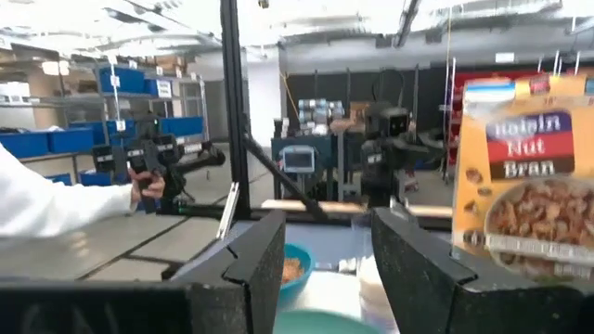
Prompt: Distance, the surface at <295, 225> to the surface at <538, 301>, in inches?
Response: I'd say 29.4 inches.

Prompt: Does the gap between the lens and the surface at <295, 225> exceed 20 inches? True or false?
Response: true

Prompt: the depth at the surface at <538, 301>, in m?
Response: I'd estimate 0.039 metres.

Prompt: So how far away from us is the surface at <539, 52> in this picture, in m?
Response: 4.011 metres or so.

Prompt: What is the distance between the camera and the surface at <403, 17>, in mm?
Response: The surface at <403, 17> sits about 4362 millimetres away.

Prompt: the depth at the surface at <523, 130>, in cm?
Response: It's about 47.1 centimetres away.

